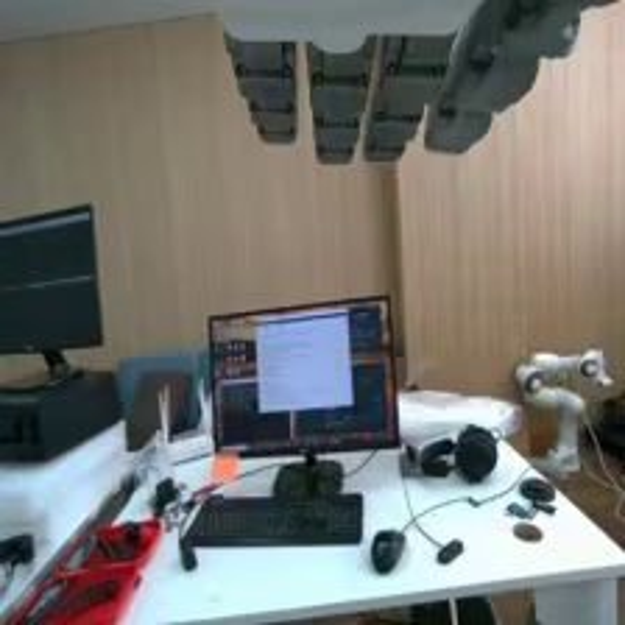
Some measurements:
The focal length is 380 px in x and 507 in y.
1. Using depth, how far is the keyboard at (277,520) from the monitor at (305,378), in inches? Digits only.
11.7
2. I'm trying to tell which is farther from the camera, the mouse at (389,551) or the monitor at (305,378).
monitor
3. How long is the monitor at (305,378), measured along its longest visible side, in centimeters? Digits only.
52.1
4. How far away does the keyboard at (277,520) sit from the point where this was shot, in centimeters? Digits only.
95.4
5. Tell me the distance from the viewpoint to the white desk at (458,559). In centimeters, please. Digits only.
78.9
